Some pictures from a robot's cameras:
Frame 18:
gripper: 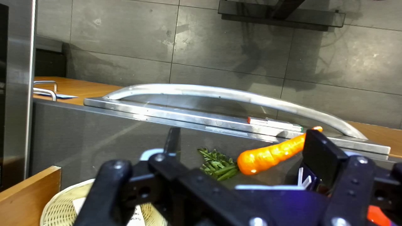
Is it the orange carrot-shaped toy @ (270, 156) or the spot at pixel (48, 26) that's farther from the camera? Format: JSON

{"answer": "spot at pixel (48, 26)"}

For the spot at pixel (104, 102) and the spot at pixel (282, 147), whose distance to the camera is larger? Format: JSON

{"answer": "spot at pixel (104, 102)"}

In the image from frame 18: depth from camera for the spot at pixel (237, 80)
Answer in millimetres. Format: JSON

{"answer_mm": 1277}

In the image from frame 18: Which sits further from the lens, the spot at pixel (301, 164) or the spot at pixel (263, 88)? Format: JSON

{"answer": "spot at pixel (263, 88)"}

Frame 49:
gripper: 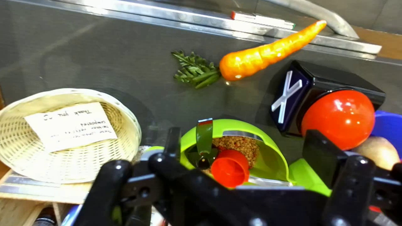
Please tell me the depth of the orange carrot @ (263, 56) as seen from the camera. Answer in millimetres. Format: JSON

{"answer_mm": 301}

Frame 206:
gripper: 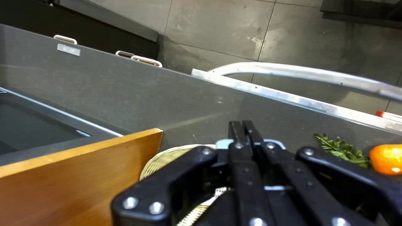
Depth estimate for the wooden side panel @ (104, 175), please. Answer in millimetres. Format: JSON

{"answer_mm": 340}

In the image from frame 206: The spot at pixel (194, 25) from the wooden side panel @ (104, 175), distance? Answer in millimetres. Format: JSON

{"answer_mm": 1260}

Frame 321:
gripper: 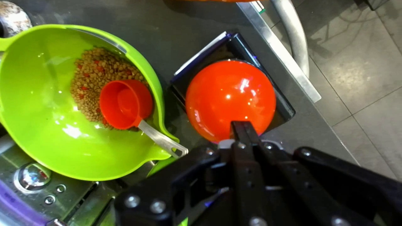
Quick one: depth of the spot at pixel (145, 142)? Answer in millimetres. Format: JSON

{"answer_mm": 327}

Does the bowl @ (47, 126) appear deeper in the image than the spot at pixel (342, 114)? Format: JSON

{"answer": false}

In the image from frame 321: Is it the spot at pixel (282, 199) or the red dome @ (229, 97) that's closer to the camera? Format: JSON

{"answer": "spot at pixel (282, 199)"}

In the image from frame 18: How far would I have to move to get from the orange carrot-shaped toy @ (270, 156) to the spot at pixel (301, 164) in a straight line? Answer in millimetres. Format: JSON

{"answer_mm": 70}

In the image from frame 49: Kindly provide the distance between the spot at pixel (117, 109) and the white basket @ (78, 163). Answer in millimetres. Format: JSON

{"answer_mm": 126}

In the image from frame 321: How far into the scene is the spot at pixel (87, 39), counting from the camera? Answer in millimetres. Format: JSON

{"answer_mm": 280}

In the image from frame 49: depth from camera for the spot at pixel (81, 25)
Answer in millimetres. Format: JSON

{"answer_mm": 320}

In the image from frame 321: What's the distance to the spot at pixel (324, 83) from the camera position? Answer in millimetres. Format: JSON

{"answer_mm": 1156}

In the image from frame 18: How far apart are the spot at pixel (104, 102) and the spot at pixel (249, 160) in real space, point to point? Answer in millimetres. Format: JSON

{"answer_mm": 314}

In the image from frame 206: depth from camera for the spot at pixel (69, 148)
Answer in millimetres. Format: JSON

{"answer_mm": 378}

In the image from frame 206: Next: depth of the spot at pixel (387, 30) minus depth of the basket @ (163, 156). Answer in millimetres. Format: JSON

{"answer_mm": 602}

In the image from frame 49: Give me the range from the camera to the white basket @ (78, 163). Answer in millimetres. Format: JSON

{"answer_mm": 413}

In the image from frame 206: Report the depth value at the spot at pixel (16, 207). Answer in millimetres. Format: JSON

{"answer_mm": 232}

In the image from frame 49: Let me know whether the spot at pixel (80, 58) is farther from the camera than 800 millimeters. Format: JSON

{"answer": false}

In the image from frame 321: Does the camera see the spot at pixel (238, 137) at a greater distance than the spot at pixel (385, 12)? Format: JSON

{"answer": false}

